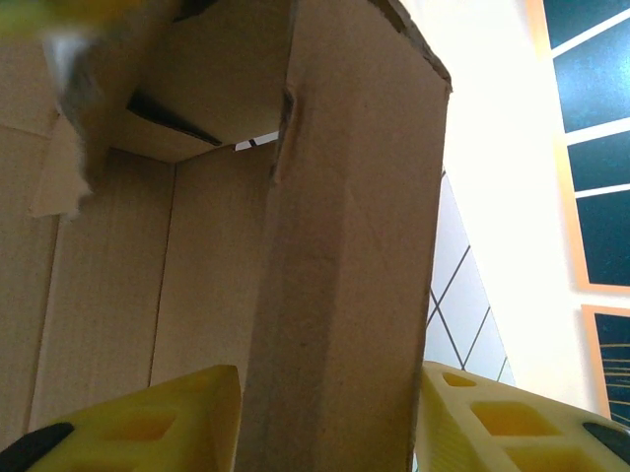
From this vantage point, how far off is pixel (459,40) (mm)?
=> Approximately 320 millimetres.
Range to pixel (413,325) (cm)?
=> Pixel (413,325) sits about 7.8 centimetres away.
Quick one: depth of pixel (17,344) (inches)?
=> The depth is 6.1 inches.
